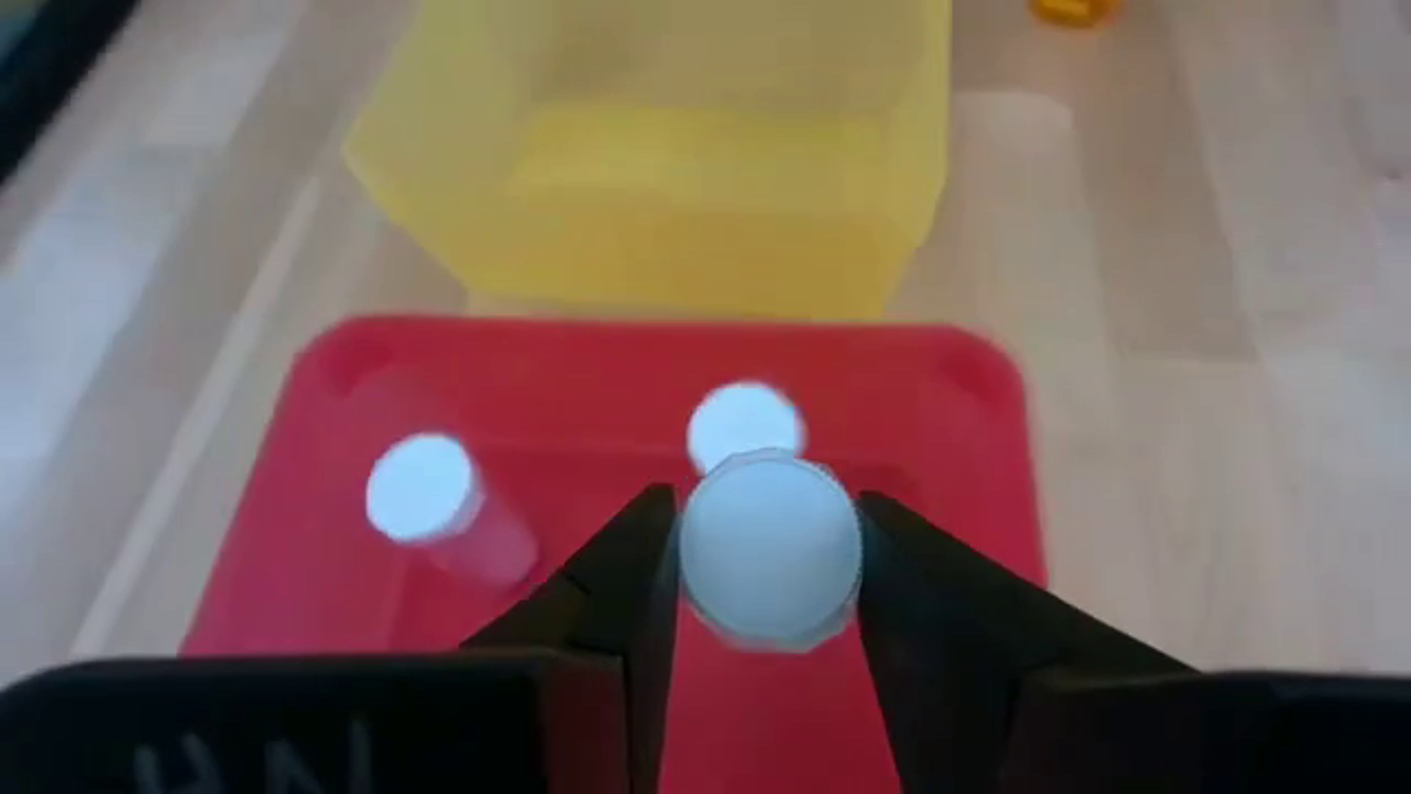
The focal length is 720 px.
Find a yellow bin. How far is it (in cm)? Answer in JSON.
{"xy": [664, 153], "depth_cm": 30.0}
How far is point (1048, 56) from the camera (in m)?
0.312
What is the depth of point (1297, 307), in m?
0.244
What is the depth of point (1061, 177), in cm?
27.9
